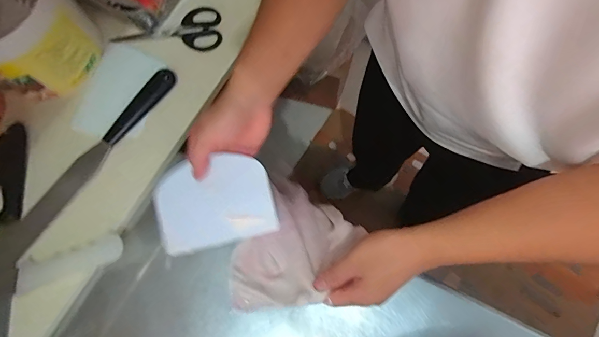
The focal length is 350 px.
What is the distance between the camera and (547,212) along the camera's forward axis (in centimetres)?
28.1

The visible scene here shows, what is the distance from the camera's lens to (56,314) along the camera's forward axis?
401 millimetres

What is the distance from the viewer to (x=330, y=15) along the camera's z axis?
0.356 metres

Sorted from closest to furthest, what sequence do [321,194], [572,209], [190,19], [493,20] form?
1. [493,20]
2. [572,209]
3. [190,19]
4. [321,194]

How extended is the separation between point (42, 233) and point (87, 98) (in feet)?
0.550

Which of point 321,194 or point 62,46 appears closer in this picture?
point 62,46

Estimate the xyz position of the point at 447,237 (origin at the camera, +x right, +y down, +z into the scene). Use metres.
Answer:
(0.131, 0.061, 0.312)

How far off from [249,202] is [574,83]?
292mm

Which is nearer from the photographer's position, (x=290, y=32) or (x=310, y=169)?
(x=290, y=32)

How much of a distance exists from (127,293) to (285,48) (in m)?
0.335

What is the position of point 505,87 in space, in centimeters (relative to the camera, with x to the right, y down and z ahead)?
(15.9, -6.2, 27.3)

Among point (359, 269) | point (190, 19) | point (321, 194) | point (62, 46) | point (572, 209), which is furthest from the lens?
point (321, 194)

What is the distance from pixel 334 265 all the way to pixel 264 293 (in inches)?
3.77

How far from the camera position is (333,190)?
1222 mm

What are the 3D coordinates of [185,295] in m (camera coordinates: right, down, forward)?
(-0.138, 0.153, 0.428)

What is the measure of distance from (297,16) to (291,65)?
0.156 ft

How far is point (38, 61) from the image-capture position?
1.305ft

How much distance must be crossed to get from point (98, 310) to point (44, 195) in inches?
5.89

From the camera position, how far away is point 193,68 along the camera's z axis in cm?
46.7

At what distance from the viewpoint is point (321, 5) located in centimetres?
34.4

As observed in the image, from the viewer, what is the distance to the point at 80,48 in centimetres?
43.0

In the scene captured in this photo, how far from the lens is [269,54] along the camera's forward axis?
1.138 feet

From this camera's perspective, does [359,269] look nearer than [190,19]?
Yes
